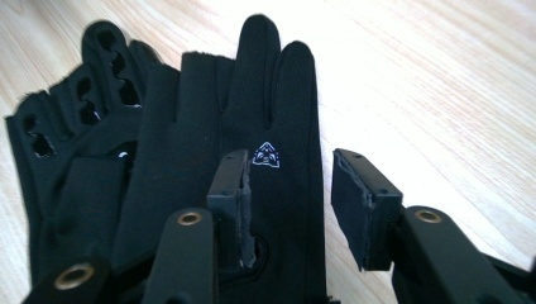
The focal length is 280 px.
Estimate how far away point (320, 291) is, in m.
0.126
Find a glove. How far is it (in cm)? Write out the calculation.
Location: (73, 124)
Opposite edges: (33, 284), (100, 21)
Size in pixels = sqrt((100 - 33)**2 + (284 - 21)**2) = 271 px
Real size ~ 16.1 cm
Depth = focal length * real size / size in pixels = 280 * 16.1 / 271 = 16.6 cm
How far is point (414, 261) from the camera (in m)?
0.059
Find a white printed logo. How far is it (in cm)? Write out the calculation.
Location: (267, 155)
Opposite edges: (254, 152), (279, 156)
Size in pixels = sqrt((279 - 254)**2 + (156 - 152)**2) = 25 px
Real size ~ 1.3 cm
Depth = focal length * real size / size in pixels = 280 * 1.3 / 25 = 14.6 cm
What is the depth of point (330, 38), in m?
0.183
